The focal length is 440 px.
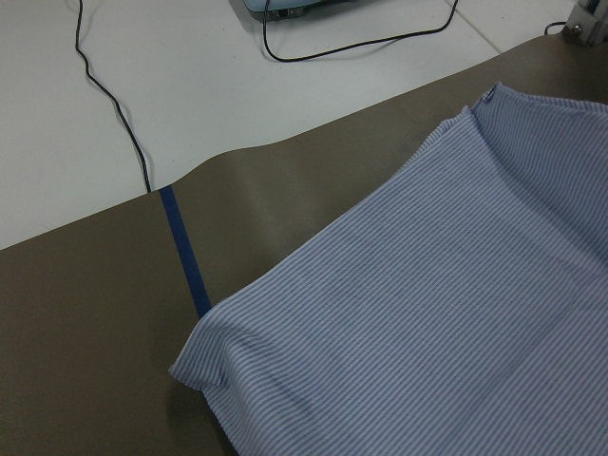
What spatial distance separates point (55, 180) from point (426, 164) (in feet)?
1.36

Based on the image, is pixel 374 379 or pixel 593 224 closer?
pixel 374 379

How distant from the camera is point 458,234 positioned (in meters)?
0.30

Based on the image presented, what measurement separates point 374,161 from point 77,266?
23.2 cm

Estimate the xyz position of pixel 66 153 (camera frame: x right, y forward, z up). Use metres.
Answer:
(-0.279, 0.519, 0.091)

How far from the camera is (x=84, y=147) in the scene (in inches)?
20.51

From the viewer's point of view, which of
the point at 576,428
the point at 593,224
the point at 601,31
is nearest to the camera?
the point at 576,428

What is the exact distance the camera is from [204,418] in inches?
10.17

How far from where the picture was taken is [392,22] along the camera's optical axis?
1.904 ft

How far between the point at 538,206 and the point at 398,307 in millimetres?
127

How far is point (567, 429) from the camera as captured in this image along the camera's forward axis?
23.4cm

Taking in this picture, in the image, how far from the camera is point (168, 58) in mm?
587

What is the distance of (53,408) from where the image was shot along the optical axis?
0.27 meters

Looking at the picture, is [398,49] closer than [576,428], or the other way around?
[576,428]

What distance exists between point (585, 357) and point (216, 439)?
8.50 inches

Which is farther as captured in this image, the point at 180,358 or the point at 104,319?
the point at 104,319

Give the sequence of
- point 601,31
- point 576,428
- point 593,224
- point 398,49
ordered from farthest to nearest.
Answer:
point 398,49
point 601,31
point 593,224
point 576,428

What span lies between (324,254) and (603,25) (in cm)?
30.3

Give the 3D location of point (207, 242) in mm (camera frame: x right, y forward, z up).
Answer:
(-69, 315, -9)

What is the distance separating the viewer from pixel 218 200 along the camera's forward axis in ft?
1.08

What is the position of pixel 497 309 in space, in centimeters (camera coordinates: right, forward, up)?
(11.8, 27.0, -4.8)

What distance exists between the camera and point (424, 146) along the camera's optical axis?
31.6cm

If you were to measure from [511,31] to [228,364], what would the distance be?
1.767 feet
